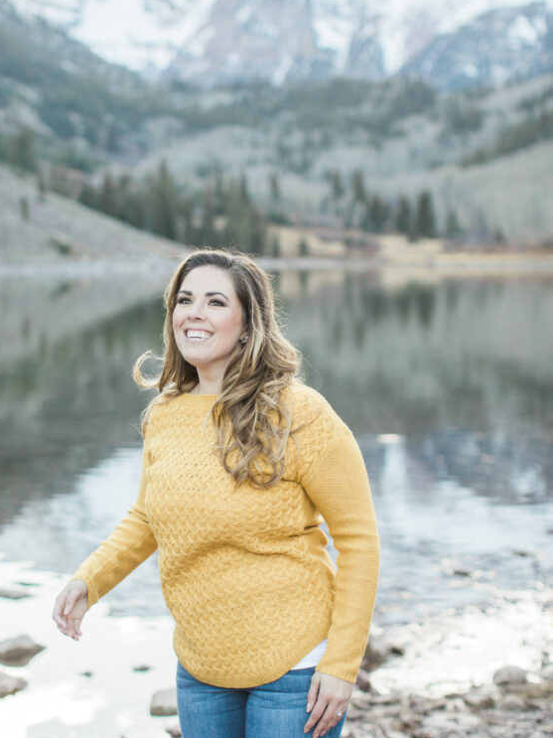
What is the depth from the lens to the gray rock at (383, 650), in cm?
649.2
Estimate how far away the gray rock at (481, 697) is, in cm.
575.8
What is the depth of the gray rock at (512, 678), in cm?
602.7
